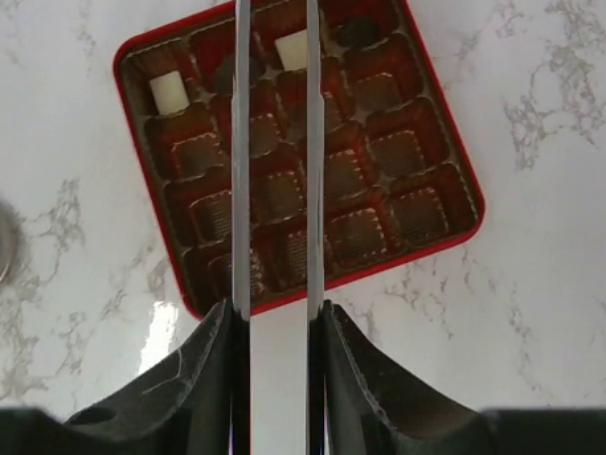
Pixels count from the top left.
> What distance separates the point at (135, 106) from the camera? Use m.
About 0.317 m.
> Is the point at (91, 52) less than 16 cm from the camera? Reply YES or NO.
NO
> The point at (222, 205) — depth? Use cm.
The camera is 35.2 cm from the point at (222, 205).
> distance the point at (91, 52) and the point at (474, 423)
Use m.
About 0.405 m, straight-line.
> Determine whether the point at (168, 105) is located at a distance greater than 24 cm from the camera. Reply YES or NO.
YES
